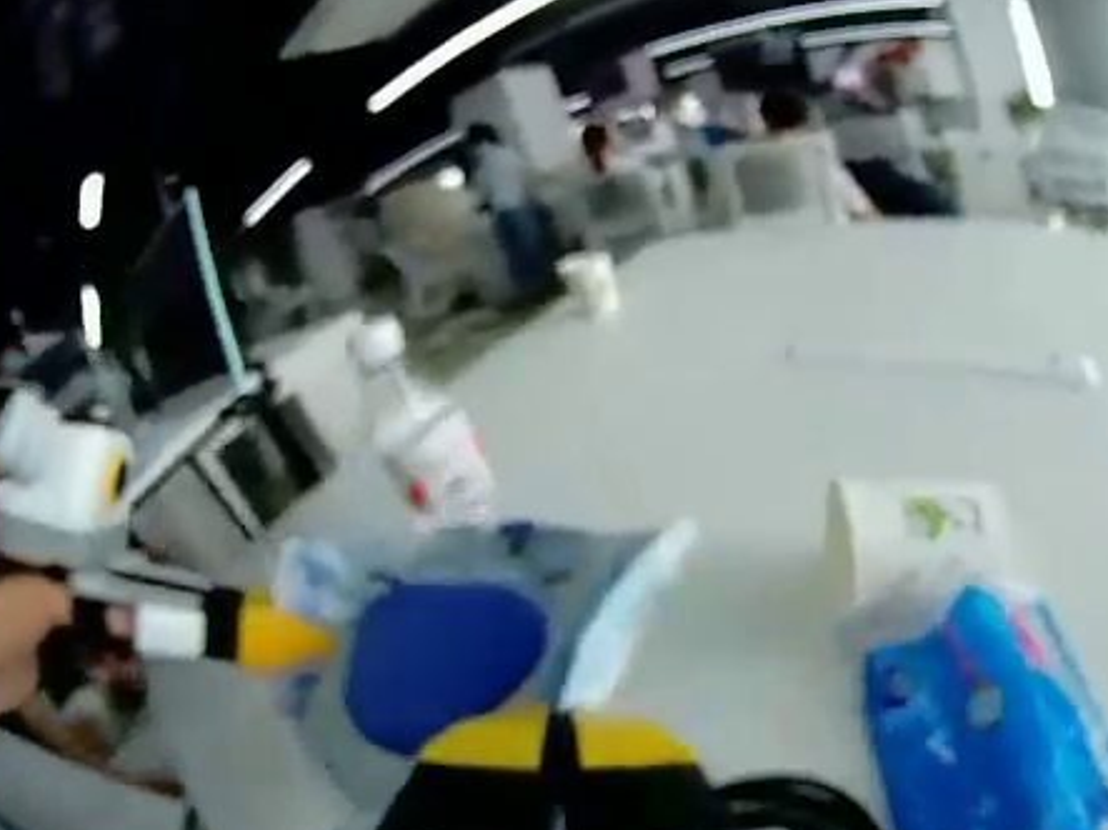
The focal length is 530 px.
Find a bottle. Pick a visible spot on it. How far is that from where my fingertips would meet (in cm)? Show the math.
Where the fingertips would meet: pixel (595, 694), depth ≈ 12.8 cm
Bottle: pixel (416, 428), depth ≈ 28.8 cm
Ahead = object depth − fingertip depth = 28.8 − 12.8 = 16.0 cm
Right of the fingertips ≈ -8.6 cm
Down from the fingertips ≈ -8.2 cm
Straight-line distance = √(ahead² + right² + down²) = √(16.0² + (-8.6)² + (-8.2)²) = 19.9 cm
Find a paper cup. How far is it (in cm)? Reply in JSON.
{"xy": [889, 528], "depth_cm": 18.7}
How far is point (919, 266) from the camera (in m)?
0.538
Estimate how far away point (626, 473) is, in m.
0.393
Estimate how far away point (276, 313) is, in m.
3.895
